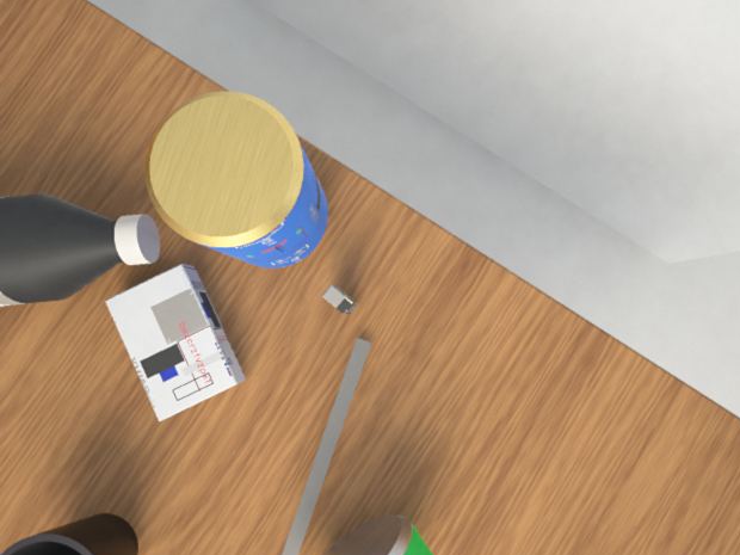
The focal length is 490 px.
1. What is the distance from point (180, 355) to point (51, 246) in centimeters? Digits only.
9.4
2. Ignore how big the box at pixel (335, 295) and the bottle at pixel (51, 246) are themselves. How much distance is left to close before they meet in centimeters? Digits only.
11.0
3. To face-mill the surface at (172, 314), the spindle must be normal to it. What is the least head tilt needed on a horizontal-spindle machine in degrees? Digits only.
90
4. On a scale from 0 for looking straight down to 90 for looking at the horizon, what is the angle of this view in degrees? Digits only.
5
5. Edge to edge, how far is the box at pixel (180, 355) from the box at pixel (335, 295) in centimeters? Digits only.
7.5
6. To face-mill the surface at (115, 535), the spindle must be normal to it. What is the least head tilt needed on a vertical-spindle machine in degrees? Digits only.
78
